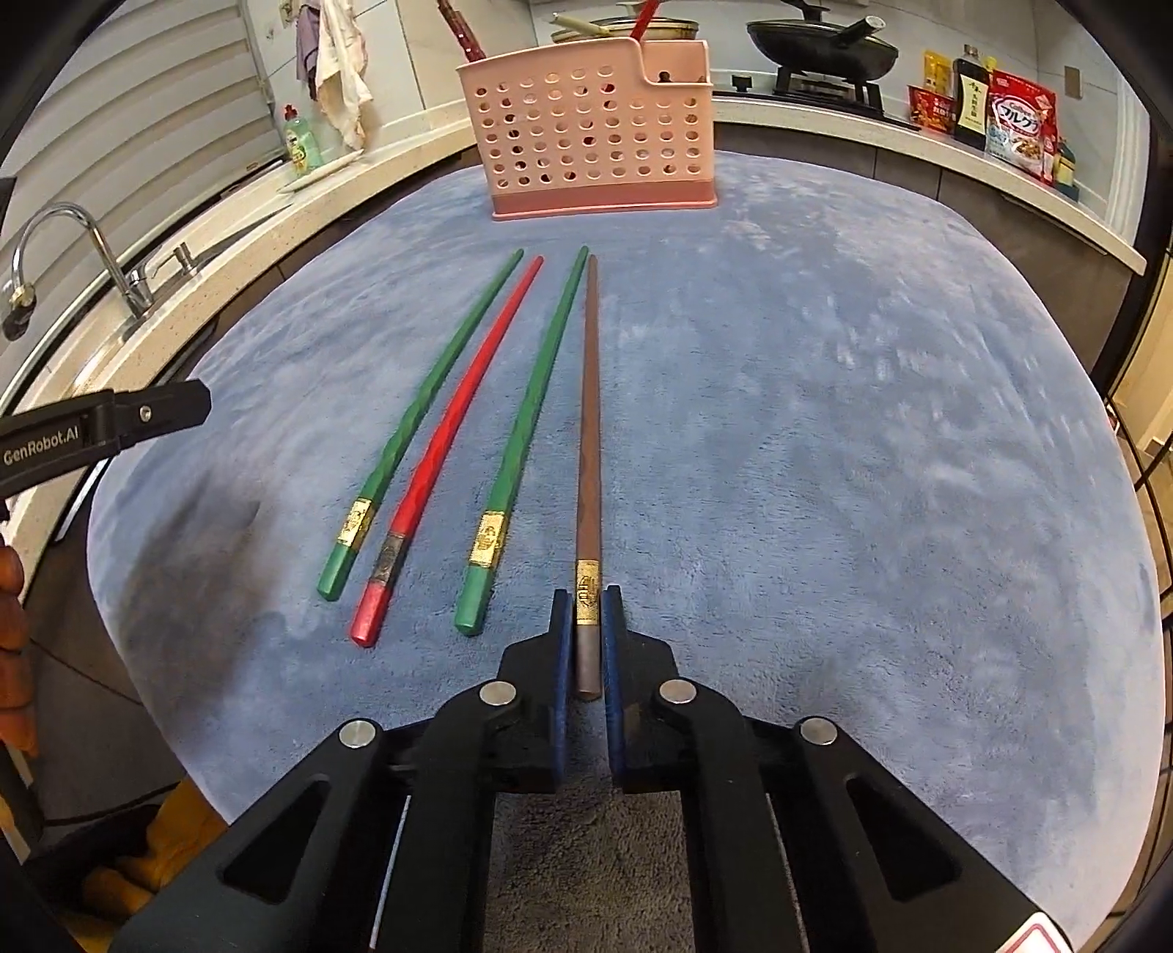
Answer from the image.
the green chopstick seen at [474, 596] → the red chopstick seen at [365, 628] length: 3.9cm
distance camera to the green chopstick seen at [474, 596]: 12.8cm
